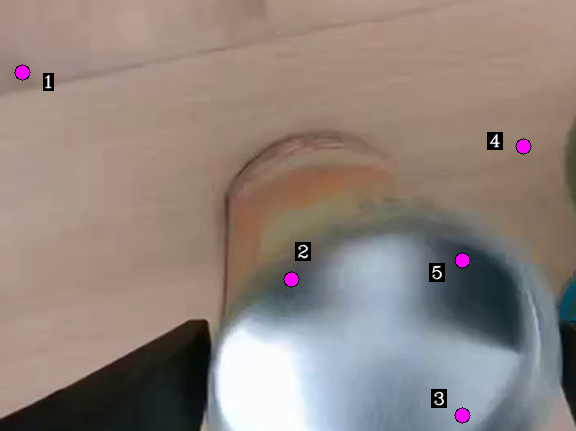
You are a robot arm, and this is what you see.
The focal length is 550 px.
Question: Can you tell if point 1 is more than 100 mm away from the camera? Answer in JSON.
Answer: {"value": true}

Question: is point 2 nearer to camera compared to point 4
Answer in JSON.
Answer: {"value": true}

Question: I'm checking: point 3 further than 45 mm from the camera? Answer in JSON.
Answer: {"value": true}

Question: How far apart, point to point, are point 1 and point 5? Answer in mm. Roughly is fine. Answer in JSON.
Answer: {"value_mm": 192}

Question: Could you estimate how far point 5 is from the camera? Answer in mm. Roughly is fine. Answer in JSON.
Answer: {"value_mm": 93}

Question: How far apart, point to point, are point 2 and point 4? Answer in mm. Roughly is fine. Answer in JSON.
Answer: {"value_mm": 138}

